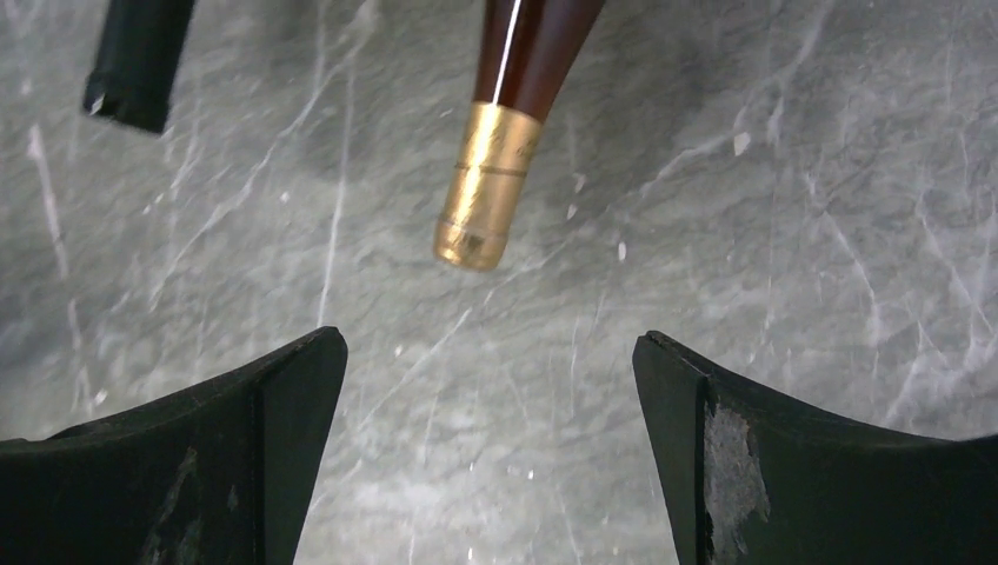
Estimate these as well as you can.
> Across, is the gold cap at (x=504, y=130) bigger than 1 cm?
Yes.
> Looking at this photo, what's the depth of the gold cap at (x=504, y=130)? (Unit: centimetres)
18.6 cm.
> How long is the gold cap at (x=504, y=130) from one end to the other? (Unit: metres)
0.061 m.
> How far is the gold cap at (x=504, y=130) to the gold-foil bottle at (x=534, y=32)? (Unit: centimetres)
3.5 cm.
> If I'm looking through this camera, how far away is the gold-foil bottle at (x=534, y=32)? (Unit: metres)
0.181 m.
